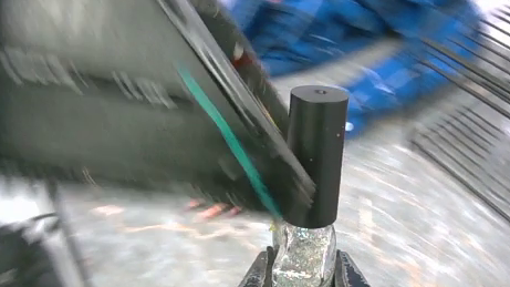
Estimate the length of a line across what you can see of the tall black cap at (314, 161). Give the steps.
Physical span: about 3.7 cm
Opposite edges: (310, 228), (320, 85)
Span in the image = sqrt((320 - 310)^2 + (228 - 85)^2) = 143 px
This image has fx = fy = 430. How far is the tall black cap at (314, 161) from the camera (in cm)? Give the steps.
Distance from the camera = focal length * physical span / span in the image = 430 * 3.7 / 143 = 11.1 cm
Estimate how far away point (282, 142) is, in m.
0.106
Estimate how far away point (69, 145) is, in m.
0.094
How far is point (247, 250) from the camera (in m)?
0.518
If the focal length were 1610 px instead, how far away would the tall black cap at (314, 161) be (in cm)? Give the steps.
Distance from the camera = focal length * physical span / span in the image = 1610 * 3.7 / 143 = 41.7 cm
